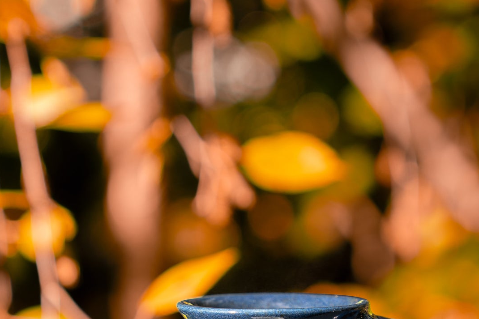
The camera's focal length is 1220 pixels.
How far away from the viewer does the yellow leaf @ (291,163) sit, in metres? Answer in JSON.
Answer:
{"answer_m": 0.666}
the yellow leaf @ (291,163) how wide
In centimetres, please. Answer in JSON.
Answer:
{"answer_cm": 3.3}
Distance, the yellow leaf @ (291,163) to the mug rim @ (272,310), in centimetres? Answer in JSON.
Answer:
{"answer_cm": 17.0}
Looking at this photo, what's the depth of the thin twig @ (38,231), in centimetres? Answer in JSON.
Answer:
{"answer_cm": 73.2}
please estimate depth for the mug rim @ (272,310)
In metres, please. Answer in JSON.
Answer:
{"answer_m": 0.516}
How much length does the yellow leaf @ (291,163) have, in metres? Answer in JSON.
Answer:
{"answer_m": 0.057}
